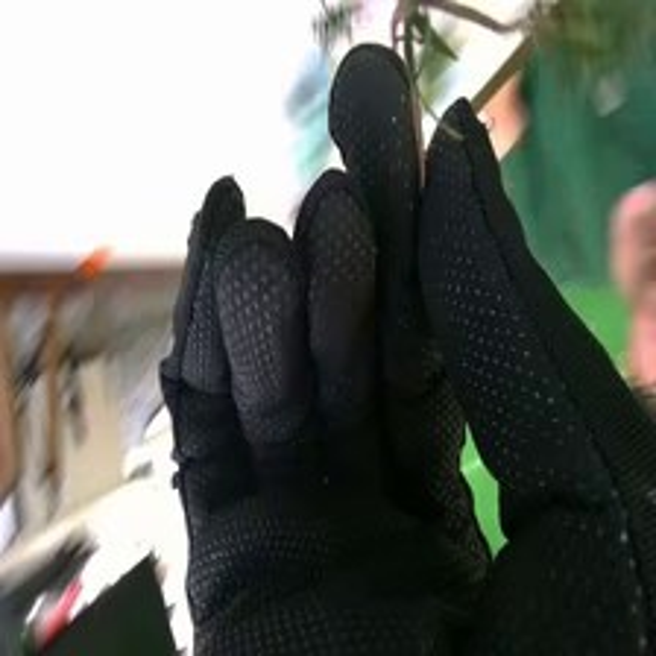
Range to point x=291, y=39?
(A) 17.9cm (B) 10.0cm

A

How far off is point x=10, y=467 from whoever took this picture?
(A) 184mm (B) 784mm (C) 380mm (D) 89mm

B

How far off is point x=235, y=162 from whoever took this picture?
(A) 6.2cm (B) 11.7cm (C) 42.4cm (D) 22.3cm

D

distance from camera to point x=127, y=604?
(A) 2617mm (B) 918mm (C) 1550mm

B

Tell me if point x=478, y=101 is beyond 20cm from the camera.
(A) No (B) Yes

B

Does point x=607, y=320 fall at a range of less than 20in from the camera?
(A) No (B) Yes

A

